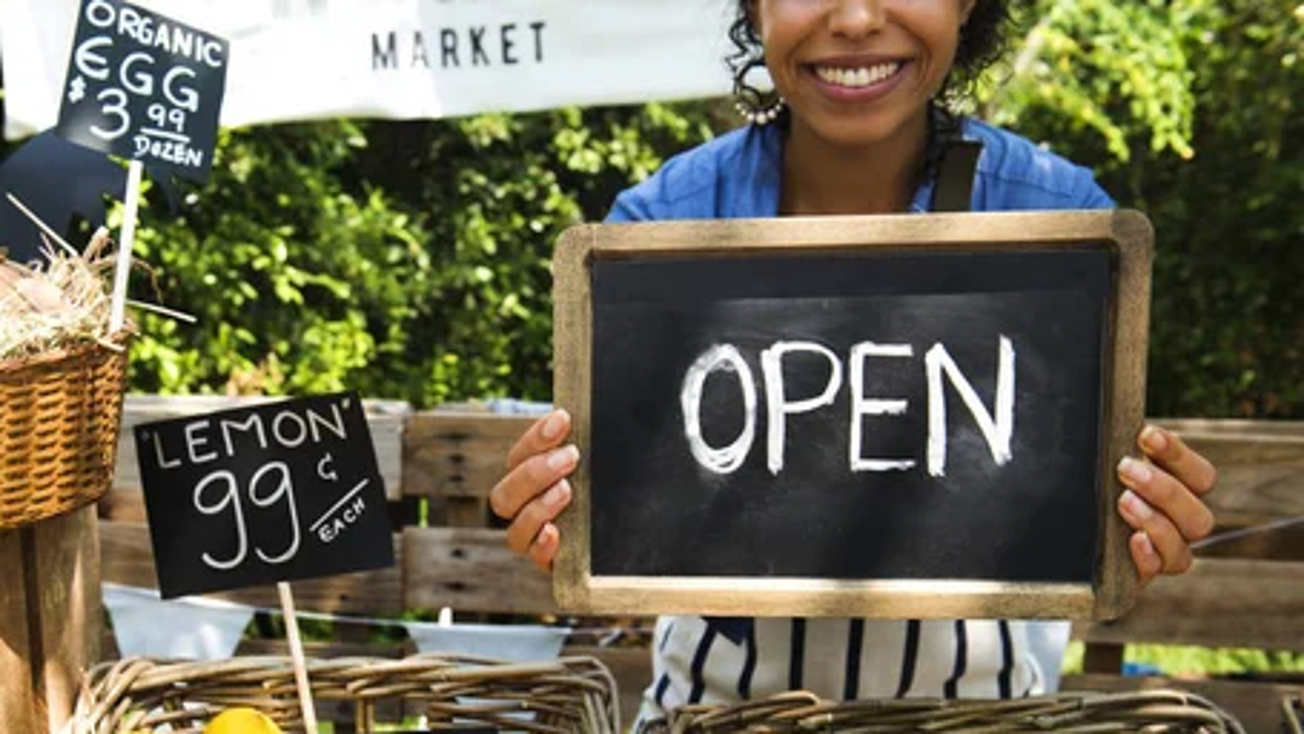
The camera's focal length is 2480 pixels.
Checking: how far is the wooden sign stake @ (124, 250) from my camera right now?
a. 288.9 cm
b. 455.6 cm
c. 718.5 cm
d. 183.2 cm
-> d
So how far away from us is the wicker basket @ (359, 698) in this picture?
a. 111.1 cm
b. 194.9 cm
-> b
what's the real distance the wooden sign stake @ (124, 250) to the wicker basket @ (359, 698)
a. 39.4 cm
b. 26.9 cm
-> a
